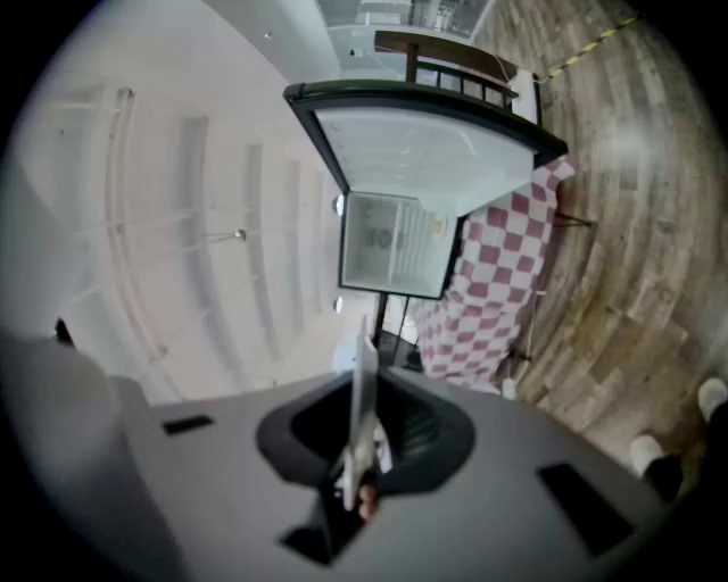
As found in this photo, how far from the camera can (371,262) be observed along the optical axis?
0.87 m

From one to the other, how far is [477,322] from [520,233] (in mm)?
368

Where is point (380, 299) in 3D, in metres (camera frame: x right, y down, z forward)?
(0.101, 0.089, 1.304)

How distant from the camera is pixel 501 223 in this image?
458mm

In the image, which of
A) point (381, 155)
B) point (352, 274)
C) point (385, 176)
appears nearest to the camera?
point (381, 155)

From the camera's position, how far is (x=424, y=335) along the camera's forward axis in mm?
925

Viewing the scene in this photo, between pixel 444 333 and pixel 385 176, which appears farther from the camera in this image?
pixel 444 333

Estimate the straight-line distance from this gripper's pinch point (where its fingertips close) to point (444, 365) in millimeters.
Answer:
781

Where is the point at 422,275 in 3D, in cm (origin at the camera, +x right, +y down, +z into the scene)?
(28.8, -6.4, 87.0)

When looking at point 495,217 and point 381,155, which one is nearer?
point 381,155

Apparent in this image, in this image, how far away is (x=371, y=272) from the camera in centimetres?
84.8

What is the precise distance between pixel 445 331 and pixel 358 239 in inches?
22.98

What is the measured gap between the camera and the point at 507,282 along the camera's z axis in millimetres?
530

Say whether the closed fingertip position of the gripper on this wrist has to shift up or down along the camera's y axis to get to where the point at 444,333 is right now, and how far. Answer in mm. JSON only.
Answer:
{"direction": "down", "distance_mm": 141}

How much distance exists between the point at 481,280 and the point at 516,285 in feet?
0.54

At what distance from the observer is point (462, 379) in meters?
0.74

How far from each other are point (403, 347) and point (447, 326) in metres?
0.68

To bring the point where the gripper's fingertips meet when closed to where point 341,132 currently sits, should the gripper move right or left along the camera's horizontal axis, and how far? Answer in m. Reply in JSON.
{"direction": "left", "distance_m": 0.039}

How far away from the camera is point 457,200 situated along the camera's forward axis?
1.472 ft

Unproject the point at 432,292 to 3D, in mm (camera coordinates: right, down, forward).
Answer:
(277, 21, 699)

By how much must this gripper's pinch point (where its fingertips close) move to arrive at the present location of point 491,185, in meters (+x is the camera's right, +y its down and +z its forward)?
(0.281, -0.278, 0.189)

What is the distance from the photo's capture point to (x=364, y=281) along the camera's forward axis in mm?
738

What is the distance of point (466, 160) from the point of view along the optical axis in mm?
255

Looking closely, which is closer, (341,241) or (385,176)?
(385,176)

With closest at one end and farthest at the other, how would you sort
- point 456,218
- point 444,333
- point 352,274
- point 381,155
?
1. point 381,155
2. point 456,218
3. point 444,333
4. point 352,274

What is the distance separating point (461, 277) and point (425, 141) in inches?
18.80

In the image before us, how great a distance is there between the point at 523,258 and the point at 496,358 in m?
0.49
